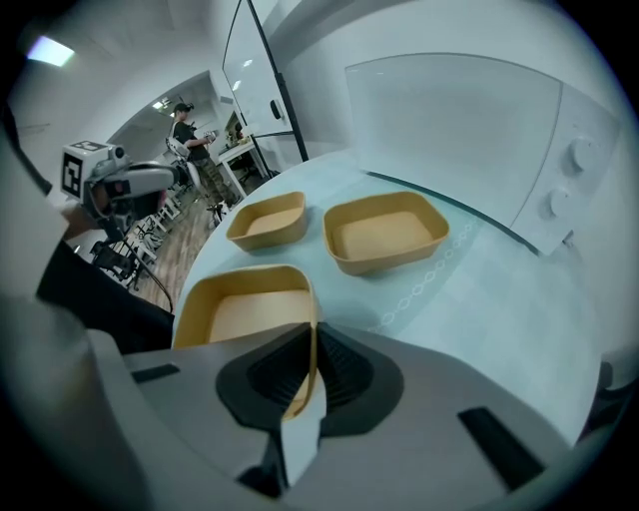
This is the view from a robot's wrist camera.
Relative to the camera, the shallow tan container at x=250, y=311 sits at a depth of 15.0 centimeters.
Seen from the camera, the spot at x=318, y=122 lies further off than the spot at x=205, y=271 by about 59.0 centimeters.
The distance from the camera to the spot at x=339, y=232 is 24.9 centimeters.
